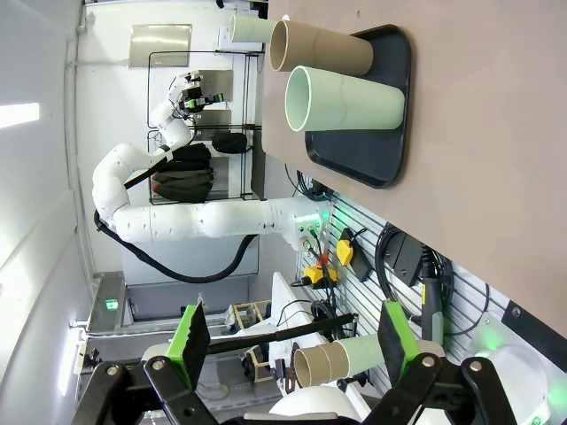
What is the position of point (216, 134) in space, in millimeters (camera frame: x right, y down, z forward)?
(-902, -1145, 4056)

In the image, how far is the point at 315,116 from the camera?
37.9 cm

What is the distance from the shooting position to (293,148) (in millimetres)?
848

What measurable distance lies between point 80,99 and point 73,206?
147.2 centimetres

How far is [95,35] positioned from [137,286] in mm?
3776

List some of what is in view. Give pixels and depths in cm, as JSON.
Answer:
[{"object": "slatted wall", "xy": [368, 232], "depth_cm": 79.4}]

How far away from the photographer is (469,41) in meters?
0.295

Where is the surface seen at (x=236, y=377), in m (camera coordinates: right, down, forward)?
(-0.580, 1.902, 3.530)

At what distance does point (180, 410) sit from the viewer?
7.6 centimetres

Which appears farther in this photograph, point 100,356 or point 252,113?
point 252,113

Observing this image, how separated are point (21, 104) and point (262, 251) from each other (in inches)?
135.03

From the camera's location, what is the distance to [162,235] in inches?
35.08

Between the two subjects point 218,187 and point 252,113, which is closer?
point 252,113

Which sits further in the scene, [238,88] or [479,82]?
[238,88]

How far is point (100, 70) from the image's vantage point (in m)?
3.477

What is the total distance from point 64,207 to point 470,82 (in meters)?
4.178

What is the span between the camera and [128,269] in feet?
13.663

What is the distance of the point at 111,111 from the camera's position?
3706mm
